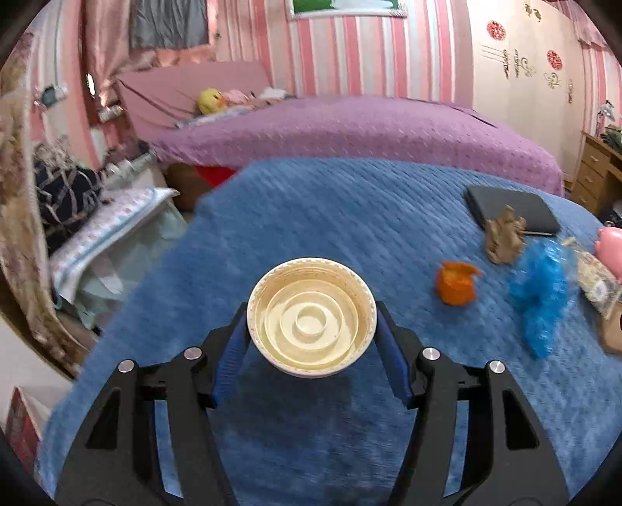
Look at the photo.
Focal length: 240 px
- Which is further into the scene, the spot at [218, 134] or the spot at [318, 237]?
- The spot at [218, 134].
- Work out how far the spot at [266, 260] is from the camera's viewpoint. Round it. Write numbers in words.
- Eight inches.
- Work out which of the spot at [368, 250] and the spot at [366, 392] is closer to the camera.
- The spot at [366, 392].
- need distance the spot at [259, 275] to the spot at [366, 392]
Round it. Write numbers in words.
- Five inches.
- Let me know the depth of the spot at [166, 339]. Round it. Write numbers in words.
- Six inches.
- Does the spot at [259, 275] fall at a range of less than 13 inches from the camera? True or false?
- True.
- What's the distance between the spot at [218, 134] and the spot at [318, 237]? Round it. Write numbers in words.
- Thirty-nine inches.
